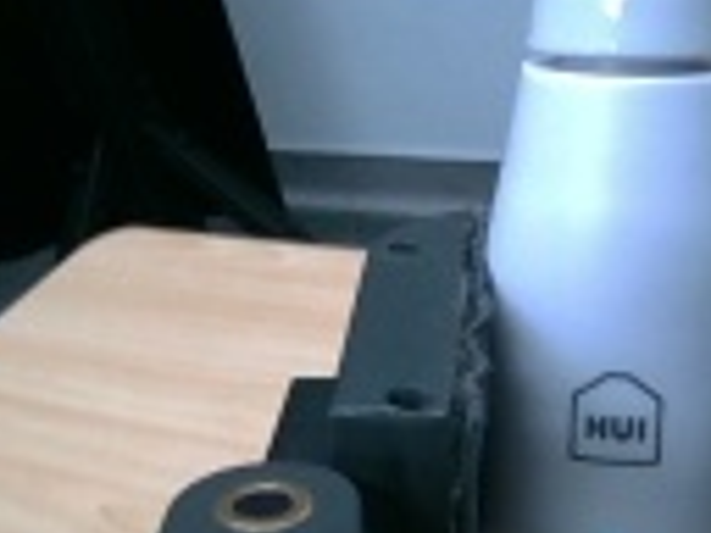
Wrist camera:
Q: Does the camera see the point at (x=380, y=30) from a shorter distance than the point at (x=586, y=374)?
A: no
Q: Could you estimate how far the point at (x=586, y=74) is from the camera, in inches? Use a full sentence.
A: The distance from the camera to the point at (x=586, y=74) is 3.5 inches.
Q: Find the distance between the point at (x=363, y=191) and the camera. (Unit: inches) Use a full sentence.
A: The estimated depth of the point at (x=363, y=191) from the camera is 73.5 inches.
Q: how far away is the point at (x=397, y=358) from the camera in this shot
(Unit: inches) Use a full sentence.
A: The range from the camera to the point at (x=397, y=358) is 3.2 inches.
Q: Give me the depth of the point at (x=652, y=219). (Unit: inches) Use a full sentence.
A: The point at (x=652, y=219) appears at a camera distance of 3.4 inches.
Q: So how far is the point at (x=436, y=452) from the point at (x=380, y=30), in inches? Use a full sentence.
A: Taking depth into account, the point at (x=436, y=452) and the point at (x=380, y=30) are 65.7 inches apart.
Q: Give me the direct distance from the point at (x=397, y=358) to the point at (x=363, y=191). (Unit: inches) Use a full sentence.
A: The 3D distance between the point at (x=397, y=358) and the point at (x=363, y=191) comes to 70.5 inches.
